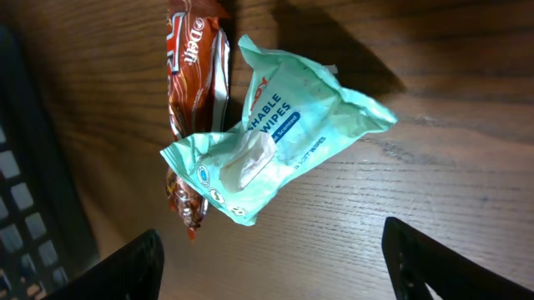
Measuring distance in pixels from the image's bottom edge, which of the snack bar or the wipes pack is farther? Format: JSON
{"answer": "the snack bar"}
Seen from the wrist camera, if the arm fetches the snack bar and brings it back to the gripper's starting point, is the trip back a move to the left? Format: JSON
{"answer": "no"}
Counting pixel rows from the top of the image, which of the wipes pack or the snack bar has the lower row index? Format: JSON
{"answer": "the snack bar"}
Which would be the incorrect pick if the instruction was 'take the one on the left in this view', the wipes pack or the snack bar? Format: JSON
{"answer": "the wipes pack"}
